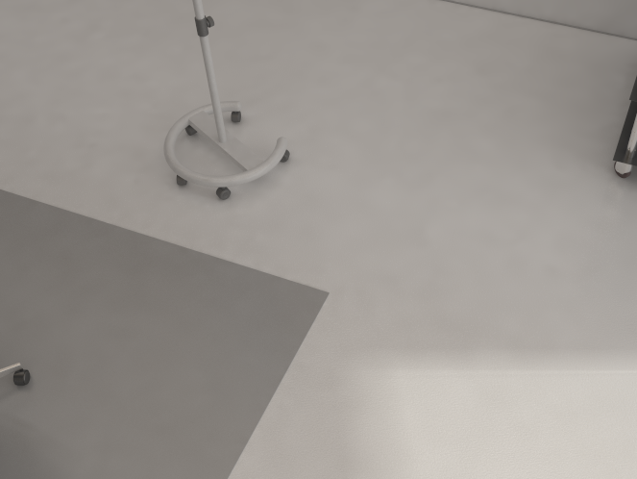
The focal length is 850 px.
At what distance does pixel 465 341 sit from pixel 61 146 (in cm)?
208

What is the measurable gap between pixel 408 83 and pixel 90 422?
7.23ft

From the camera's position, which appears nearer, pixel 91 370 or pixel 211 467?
pixel 211 467

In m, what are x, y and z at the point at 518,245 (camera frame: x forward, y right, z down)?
(3.42, 0.81, 0.03)

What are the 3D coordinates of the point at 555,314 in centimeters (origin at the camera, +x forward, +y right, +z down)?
(318, 90, 28)

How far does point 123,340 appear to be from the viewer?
10.5 ft

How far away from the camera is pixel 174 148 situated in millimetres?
3790

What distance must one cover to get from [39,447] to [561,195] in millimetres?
2271

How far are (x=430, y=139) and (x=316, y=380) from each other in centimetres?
137

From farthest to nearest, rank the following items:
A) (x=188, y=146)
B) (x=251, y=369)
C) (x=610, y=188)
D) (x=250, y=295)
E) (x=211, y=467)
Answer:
1. (x=188, y=146)
2. (x=610, y=188)
3. (x=250, y=295)
4. (x=251, y=369)
5. (x=211, y=467)

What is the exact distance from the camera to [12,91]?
428cm

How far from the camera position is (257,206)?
12.0 ft

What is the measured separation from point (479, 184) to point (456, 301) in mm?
658

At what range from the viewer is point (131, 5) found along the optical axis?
475 cm

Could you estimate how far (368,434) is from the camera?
2.90 m

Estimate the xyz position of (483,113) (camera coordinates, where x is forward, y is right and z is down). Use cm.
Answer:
(398, 78, -59)

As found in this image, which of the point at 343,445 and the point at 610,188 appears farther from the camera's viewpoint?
the point at 610,188

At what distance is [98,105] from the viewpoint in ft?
13.7

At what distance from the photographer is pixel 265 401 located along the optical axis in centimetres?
300

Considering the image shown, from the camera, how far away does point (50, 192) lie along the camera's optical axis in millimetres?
3779

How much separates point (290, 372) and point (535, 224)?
1.21 meters

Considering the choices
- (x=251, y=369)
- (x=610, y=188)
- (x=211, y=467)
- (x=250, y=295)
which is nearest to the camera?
(x=211, y=467)
